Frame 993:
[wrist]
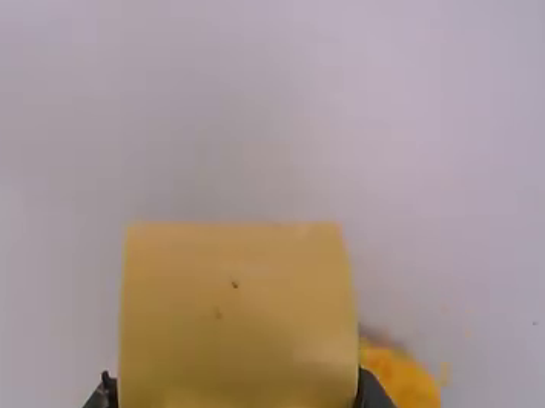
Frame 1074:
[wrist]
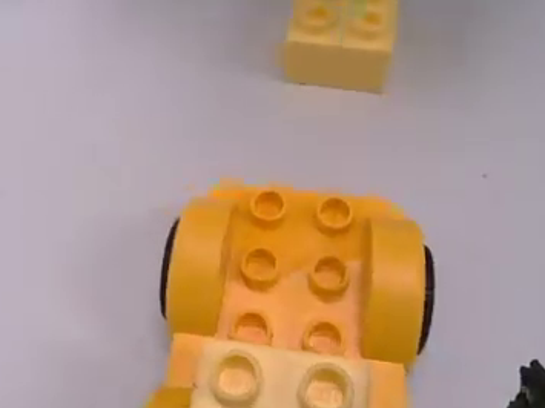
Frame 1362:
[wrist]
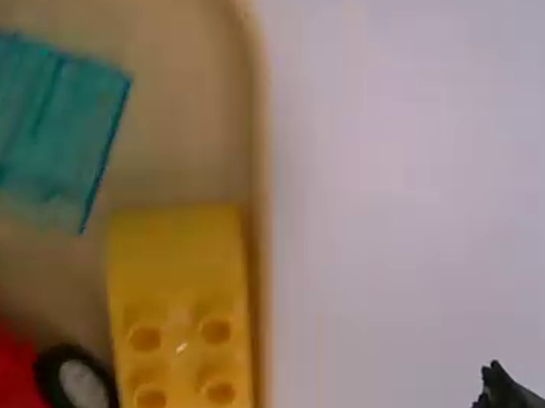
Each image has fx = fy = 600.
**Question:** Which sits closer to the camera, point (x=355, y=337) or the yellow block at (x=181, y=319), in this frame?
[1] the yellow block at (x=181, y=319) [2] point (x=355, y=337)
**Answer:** 1

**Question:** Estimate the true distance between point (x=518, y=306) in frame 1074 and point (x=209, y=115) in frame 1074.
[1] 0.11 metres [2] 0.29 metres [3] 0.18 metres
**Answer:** 1

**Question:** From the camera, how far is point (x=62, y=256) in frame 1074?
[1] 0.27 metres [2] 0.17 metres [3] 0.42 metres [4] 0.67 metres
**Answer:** 2

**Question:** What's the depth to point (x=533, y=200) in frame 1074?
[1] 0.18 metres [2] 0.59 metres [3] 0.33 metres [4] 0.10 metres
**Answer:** 1

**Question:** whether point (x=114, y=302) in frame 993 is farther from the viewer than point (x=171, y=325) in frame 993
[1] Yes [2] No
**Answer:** 1

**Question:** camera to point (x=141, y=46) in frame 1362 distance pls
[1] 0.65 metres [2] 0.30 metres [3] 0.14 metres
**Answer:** 3

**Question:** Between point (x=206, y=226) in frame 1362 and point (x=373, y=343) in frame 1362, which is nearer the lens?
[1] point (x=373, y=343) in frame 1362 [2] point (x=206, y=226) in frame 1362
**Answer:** 2

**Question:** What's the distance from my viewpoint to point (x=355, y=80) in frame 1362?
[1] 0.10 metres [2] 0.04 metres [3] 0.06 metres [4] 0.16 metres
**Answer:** 4

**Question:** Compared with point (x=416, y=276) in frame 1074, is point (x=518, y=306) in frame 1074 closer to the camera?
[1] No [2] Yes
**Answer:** 1

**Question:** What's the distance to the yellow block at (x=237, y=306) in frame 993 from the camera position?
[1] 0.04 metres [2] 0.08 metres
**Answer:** 2

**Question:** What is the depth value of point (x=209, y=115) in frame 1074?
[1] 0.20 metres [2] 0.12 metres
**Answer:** 1

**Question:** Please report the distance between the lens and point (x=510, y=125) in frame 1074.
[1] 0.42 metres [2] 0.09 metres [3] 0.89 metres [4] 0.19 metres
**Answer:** 4

